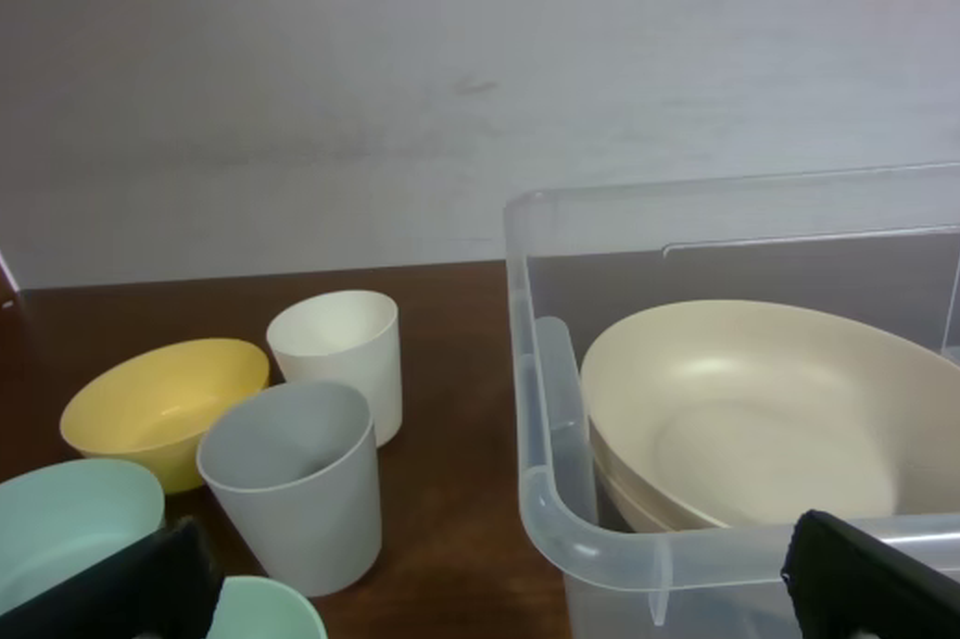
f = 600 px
How far must the jaws travel forward to reach the level of the yellow bowl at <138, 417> in inches? Just the number. -> 10.3
Robot, how far are your fingertips from the cup at <286, 454> in inches? Just the number. -> 9.2
Estimate how far the yellow bowl sits to the left or right of the gripper tips. (in inches) -> left by 9.7
